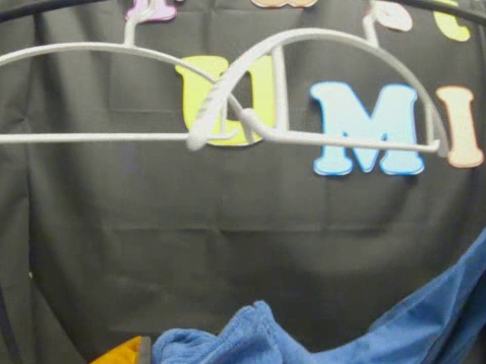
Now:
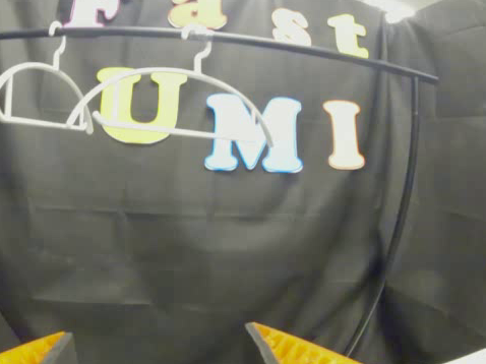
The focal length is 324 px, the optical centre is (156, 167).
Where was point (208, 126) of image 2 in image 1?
[315, 122]
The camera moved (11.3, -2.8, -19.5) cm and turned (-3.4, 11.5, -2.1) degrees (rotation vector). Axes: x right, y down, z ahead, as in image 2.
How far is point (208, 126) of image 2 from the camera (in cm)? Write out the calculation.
Same point in image 1: (315, 122)
Lens distortion: too large to triangulate
Estimated depth ≈ 114.1 cm
